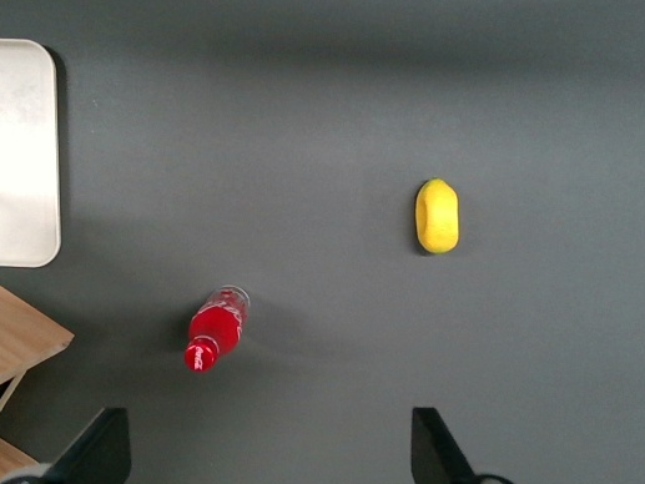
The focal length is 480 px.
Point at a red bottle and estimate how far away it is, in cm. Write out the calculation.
Position in the image: (216, 326)
Edges: (191, 321), (240, 336)
Apparent size = sqrt((240 - 191)^2 + (336 - 321)^2) = 51 px
Real size ≈ 5.2 cm
Depth = focal length * real size / apparent size = 480 * 5.2 / 51 = 48.9 cm
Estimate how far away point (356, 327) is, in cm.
61.1
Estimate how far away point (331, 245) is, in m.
0.597
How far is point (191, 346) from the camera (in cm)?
43.1
